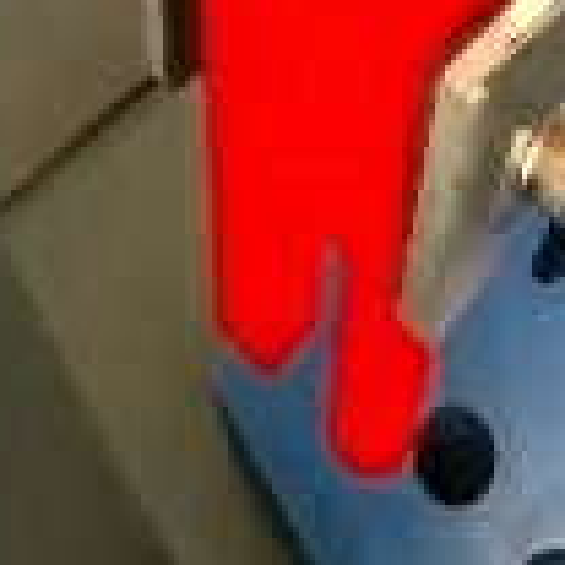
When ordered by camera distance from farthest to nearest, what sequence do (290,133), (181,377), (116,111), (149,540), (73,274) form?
1. (116,111)
2. (73,274)
3. (181,377)
4. (149,540)
5. (290,133)

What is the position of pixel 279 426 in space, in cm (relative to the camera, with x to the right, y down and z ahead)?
(-0.1, 3.1, 23.9)

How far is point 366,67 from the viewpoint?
0.409ft

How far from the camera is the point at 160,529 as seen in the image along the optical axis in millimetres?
283

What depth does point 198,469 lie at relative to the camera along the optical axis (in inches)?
11.39

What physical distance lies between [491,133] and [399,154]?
0.90 inches

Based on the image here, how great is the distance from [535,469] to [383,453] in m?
0.065

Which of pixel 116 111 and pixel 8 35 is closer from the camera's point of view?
pixel 8 35

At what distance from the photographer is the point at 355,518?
227 millimetres

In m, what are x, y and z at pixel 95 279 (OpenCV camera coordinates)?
(-0.072, -0.001, 0.324)

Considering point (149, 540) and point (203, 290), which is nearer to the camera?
point (149, 540)

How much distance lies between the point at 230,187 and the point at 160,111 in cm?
19.4

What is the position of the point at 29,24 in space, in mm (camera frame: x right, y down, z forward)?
(-99, -75, 332)

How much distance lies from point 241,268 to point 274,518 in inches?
3.85

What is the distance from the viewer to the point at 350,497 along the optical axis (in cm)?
22.9

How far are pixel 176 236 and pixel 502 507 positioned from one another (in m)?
0.155

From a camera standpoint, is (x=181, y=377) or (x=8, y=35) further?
(x=8, y=35)

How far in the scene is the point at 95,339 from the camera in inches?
12.36

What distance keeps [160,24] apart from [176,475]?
0.164m

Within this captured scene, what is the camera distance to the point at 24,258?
330 millimetres

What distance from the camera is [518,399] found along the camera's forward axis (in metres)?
0.236

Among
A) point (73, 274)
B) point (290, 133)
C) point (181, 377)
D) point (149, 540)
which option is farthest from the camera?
point (73, 274)

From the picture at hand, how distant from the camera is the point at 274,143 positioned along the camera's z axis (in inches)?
5.90
